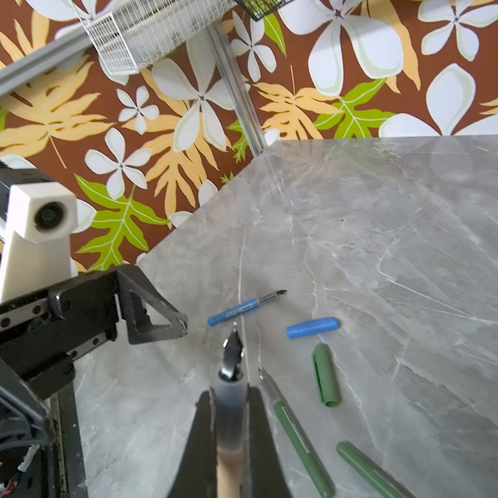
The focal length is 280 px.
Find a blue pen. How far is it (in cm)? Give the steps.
Location: (254, 303)
Edges: (207, 323), (285, 290)
Span in pixels = sqrt((285 - 207)^2 + (323 - 290)^2) = 85 px
Real span ≈ 12.1 cm
Depth = focal length * real span / span in pixels = 280 * 12.1 / 85 = 39.9 cm
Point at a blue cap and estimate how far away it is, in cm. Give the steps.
Location: (326, 324)
Edges: (287, 332), (338, 321)
Span in pixels = sqrt((338 - 287)^2 + (332 - 321)^2) = 52 px
Real span ≈ 5.9 cm
Depth = focal length * real span / span in pixels = 280 * 5.9 / 52 = 31.8 cm
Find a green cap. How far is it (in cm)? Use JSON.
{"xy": [323, 362], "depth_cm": 29.0}
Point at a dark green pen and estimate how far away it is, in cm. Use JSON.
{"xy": [287, 421], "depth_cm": 26.8}
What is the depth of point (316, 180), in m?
0.55
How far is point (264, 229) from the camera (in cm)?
52.2
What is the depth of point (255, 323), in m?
0.38
